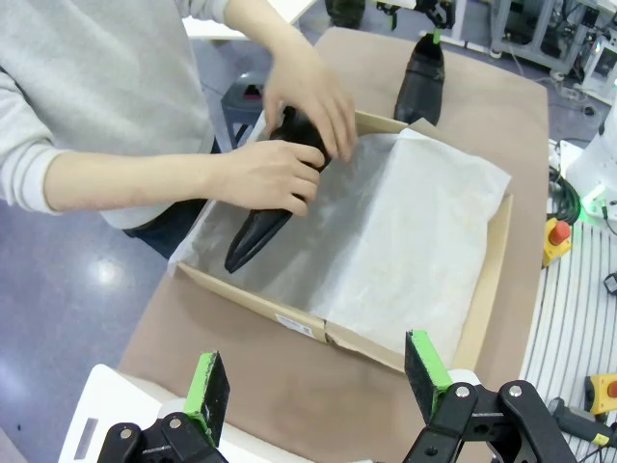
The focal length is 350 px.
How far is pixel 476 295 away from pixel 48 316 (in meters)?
2.023

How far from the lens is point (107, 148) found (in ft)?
1.444

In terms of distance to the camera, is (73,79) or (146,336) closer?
(73,79)

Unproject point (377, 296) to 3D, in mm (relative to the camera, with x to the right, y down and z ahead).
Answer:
(73, 55, 406)

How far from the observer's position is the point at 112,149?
0.448 metres

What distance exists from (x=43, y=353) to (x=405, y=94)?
2026 mm

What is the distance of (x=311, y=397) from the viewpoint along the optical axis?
464 millimetres

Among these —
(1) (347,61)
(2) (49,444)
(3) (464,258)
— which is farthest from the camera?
(2) (49,444)

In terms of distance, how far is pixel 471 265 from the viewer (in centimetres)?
44.8

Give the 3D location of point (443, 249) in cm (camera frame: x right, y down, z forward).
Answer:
(17.2, -0.1, 44.5)

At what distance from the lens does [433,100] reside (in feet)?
1.789

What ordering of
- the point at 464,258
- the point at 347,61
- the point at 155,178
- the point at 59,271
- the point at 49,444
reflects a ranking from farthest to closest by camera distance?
the point at 59,271, the point at 49,444, the point at 347,61, the point at 464,258, the point at 155,178

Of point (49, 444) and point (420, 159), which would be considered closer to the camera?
point (420, 159)

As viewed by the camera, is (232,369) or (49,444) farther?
(49,444)

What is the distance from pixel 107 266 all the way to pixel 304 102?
162.3cm

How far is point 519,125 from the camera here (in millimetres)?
621

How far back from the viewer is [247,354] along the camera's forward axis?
0.498 meters

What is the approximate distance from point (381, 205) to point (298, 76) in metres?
0.192

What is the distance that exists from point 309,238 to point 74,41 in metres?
0.435

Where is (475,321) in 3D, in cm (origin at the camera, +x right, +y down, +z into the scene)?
(21.6, 9.6, 42.9)

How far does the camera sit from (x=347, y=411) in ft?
1.481

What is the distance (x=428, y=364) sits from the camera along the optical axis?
112 millimetres

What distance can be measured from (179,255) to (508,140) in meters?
0.636
